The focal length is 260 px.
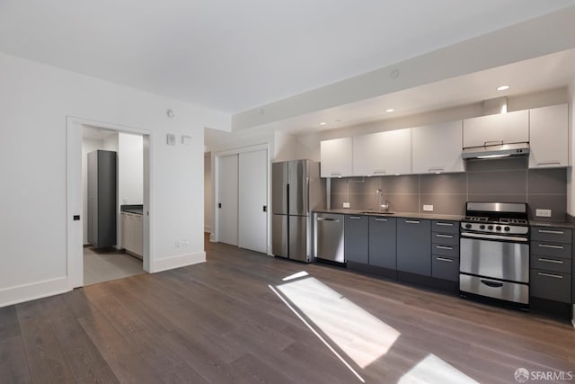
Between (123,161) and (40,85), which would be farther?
(123,161)

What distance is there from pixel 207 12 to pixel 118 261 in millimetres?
4528

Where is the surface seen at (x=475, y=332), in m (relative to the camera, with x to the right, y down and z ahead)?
(1.73, 1.29, 2.36)

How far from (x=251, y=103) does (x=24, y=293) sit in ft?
13.1

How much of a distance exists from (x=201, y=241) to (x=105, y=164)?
3024 mm

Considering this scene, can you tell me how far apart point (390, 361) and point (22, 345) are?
117 inches

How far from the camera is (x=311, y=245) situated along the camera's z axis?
4.75m

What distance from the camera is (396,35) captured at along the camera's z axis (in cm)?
253

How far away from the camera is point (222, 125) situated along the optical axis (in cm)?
514

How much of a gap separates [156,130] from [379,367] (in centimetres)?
427

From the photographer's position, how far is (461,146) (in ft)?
11.2

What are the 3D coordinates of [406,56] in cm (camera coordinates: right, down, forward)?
(136, -155, 293)

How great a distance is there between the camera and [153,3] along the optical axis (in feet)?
6.88

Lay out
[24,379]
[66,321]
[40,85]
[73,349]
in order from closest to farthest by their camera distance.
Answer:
[24,379] < [73,349] < [66,321] < [40,85]

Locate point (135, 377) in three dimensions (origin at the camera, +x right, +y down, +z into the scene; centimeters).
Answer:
(-104, 127, 176)

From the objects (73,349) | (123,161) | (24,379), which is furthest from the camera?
(123,161)

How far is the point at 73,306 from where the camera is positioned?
9.36ft

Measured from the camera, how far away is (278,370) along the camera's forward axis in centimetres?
184

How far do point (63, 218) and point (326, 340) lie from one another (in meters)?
3.46

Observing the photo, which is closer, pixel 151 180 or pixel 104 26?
pixel 104 26

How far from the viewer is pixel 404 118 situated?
4.23m

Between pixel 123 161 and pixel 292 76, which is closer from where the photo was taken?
pixel 292 76

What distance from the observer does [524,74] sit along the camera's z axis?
2.63 m
